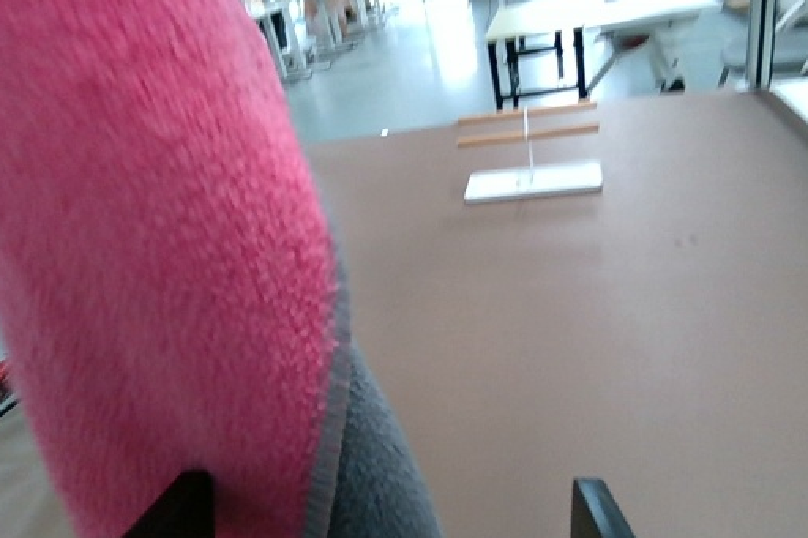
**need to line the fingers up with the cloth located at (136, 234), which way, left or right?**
left

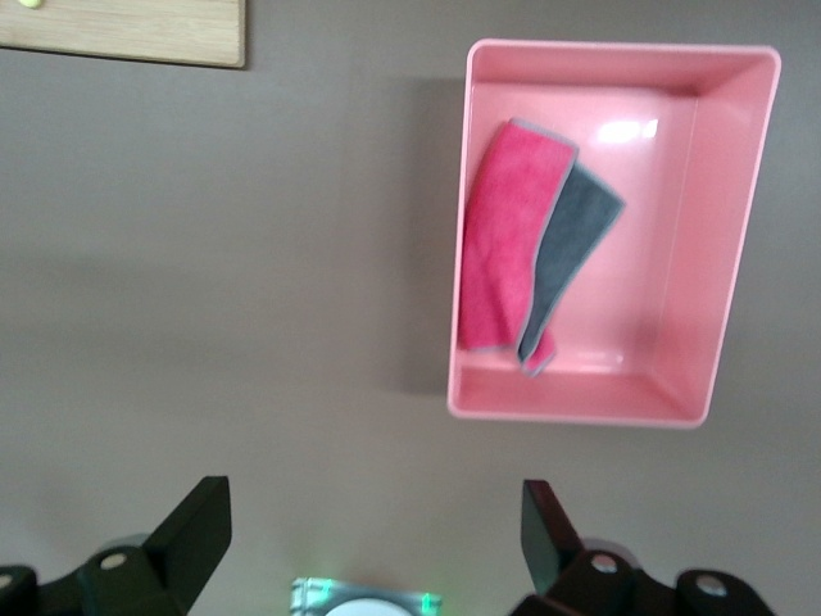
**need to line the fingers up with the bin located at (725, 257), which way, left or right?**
right

